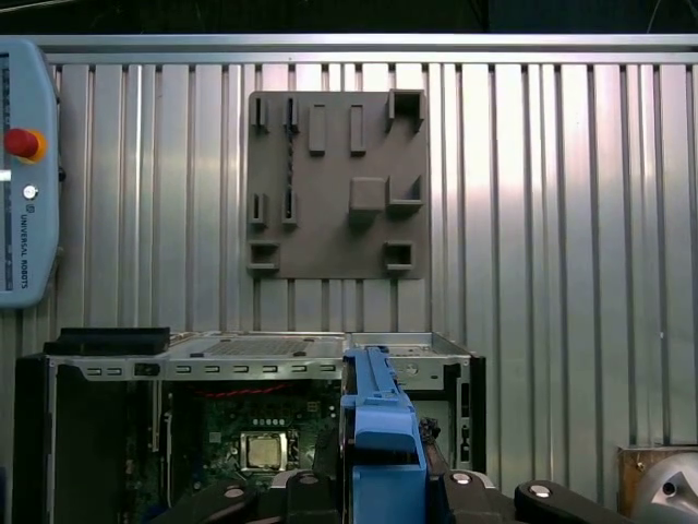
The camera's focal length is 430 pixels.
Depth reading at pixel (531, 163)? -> 0.509 m
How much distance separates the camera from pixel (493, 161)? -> 0.509 m
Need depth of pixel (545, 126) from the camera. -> 0.511 m
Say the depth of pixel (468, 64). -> 0.513 m
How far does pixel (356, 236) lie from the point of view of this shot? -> 0.495 m
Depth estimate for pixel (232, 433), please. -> 0.476 m
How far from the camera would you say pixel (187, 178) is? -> 0.504 m
